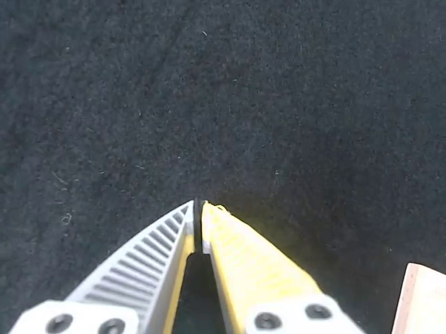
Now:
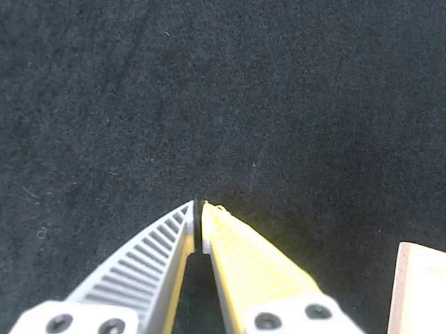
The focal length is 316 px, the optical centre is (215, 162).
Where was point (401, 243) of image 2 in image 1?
[409, 264]
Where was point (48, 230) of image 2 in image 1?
[73, 217]
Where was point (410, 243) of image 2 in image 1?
[419, 264]
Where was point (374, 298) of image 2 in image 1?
[378, 314]
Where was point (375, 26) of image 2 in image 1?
[407, 48]
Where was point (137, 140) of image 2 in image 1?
[166, 136]
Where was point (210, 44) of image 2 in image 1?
[245, 48]
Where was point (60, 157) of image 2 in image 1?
[90, 146]
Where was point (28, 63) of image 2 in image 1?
[66, 48]
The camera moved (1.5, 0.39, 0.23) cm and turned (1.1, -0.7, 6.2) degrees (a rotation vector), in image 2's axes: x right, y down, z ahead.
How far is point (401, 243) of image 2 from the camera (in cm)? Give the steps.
In image 1: (409, 264)
Lens distortion: small
Corrected for the turn = (409, 264) rotated by (-1.1, 0.7, -6.2) degrees = (426, 249)
Parallax in x = 426 − 401 = 25 px
Pixels from centre = 426 − 215 = 211 px
Depth = (focal length × move right − pixels from centre × move ahead) / parallax = (316 × 1.5 − 211 × 0.23) / 25 = (474 − 48.53) / 25 = 425.47 / 25 = 17.0 cm
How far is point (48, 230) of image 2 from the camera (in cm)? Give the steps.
In image 1: (73, 217)
Lens distortion: small
Corrected for the turn = (73, 217) rotated by (-1.1, 0.7, -6.2) degrees = (84, 238)
Parallax in x = 84 − 48 = 36 px
Pixels from centre = 84 − 215 = -131 px
Depth = (focal length × move right − pixels from centre × move ahead) / parallax = (316 × 1.5 − (-131) × 0.23) / 36 = (474 − (-30.13)) / 36 = 504.13 / 36 = 14.0 cm
